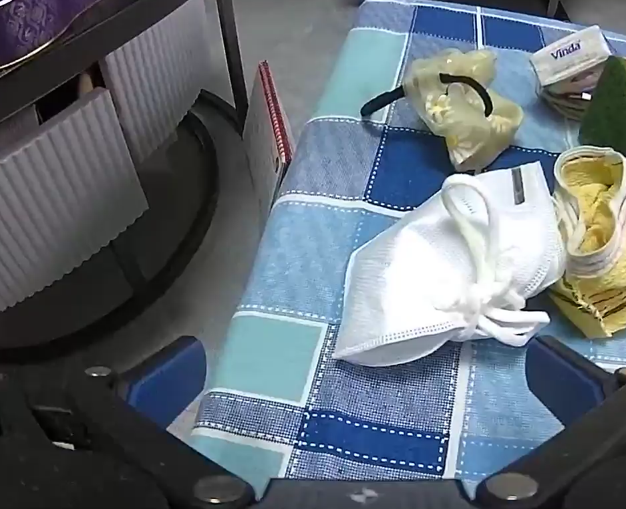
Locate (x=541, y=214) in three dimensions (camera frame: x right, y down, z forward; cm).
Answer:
(9.4, -1.6, 19.0)

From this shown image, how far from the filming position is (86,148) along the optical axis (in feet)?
1.342

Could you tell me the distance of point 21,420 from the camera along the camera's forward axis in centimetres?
7.8

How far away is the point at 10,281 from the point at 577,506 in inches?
18.98

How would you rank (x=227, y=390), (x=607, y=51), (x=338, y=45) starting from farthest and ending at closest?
(x=338, y=45), (x=607, y=51), (x=227, y=390)

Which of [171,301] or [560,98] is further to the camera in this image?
[171,301]

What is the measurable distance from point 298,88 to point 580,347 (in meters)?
0.926

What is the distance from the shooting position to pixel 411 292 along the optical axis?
0.635 feet

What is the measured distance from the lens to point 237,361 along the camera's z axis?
0.729 ft

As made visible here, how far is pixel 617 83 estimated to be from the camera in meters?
0.240

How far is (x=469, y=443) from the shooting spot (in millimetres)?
186

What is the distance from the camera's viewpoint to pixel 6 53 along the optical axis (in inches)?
11.77

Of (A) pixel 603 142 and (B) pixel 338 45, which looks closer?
(A) pixel 603 142

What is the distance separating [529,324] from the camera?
0.189 meters

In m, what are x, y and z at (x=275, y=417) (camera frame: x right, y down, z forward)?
(-0.017, 0.069, 0.202)

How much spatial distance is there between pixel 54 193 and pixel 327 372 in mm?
325

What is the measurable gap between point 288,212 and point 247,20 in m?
1.158

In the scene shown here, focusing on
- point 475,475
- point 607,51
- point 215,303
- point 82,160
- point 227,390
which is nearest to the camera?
point 475,475

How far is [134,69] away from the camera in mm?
486

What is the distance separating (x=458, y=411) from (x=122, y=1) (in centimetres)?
41.1

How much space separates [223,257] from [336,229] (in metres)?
0.528

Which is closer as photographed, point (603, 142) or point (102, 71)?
point (603, 142)

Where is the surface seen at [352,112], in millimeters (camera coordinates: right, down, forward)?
(26, -97, 331)
